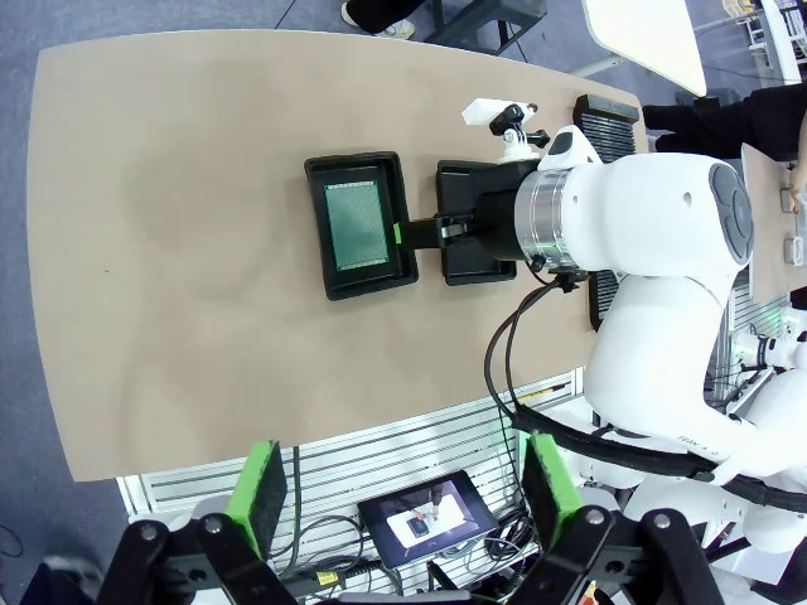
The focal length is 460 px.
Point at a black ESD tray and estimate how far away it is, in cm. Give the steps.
Pixel: (380, 167)
Edge pixels: (317, 230), (407, 215)
Apparent size = √((407 - 317)² + (230 - 215)²) = 91 px
Actual size ≈ 12.9 cm
Depth = focal length · actual size / apparent size = 460 · 12.9 / 91 = 65.2 cm
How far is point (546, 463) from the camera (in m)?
0.122
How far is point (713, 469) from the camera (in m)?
0.337
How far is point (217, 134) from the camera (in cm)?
53.4
